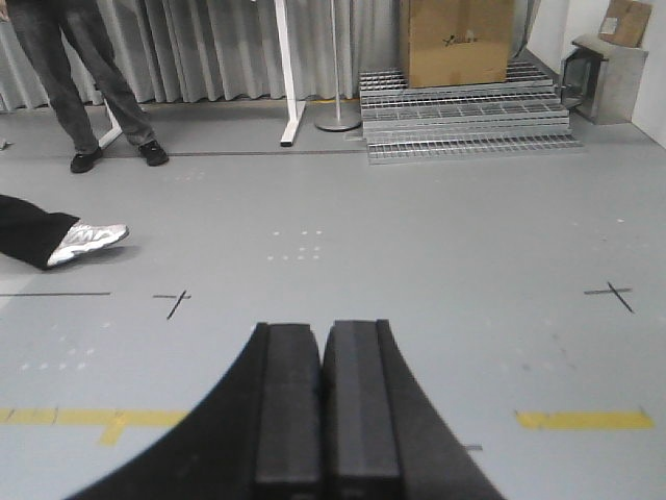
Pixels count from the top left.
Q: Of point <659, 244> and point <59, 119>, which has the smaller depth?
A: Pretty sure it's point <659, 244>.
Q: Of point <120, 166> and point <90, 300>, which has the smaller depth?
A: Pretty sure it's point <90, 300>.
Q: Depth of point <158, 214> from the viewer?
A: 6.8 ft, roughly.
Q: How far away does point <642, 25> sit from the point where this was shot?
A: The depth is 7.7 ft.
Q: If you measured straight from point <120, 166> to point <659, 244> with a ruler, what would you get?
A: Just about 7.5 ft.
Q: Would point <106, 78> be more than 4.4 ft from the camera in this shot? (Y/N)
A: Y
